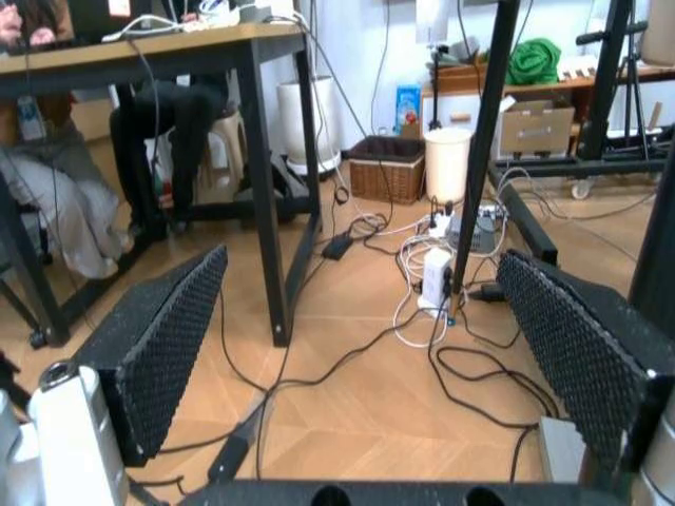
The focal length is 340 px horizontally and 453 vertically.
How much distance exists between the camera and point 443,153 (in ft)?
5.921

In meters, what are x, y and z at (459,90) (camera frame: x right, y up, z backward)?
(0.782, 0.796, -2.160)

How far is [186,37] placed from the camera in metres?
0.845

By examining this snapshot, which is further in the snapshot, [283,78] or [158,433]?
[283,78]

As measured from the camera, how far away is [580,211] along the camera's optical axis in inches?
67.46

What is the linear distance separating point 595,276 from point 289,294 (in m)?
1.172

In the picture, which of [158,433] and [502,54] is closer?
[158,433]

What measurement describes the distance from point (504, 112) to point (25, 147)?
224.2cm

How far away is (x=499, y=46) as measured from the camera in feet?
2.609

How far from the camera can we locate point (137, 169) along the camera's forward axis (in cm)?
181.3

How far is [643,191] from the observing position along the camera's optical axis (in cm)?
181.4

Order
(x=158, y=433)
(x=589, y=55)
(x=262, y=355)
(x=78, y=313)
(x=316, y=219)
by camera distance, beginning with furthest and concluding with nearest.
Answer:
(x=589, y=55), (x=316, y=219), (x=78, y=313), (x=262, y=355), (x=158, y=433)

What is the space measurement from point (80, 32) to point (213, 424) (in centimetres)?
90.6

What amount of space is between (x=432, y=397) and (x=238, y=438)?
1.736 feet

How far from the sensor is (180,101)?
1.743m

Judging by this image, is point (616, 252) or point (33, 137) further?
point (616, 252)

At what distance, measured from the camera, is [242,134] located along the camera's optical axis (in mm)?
2069

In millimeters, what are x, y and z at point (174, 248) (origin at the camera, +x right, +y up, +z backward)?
(-862, 36, -1813)

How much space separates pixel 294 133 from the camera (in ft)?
7.558

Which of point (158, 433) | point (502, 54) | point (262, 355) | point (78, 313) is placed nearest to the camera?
point (158, 433)

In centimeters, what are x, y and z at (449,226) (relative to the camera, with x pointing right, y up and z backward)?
(52.1, 10.7, -156.5)

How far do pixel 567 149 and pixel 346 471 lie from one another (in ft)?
6.609

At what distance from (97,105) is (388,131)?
2.062 m
